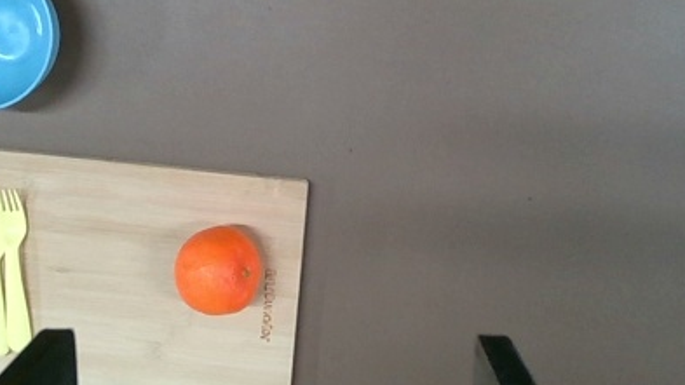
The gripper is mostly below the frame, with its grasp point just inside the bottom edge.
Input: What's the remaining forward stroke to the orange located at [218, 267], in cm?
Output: 37.9 cm
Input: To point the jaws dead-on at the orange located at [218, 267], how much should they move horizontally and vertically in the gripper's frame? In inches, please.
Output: Left by 2.8 in, down by 3.7 in
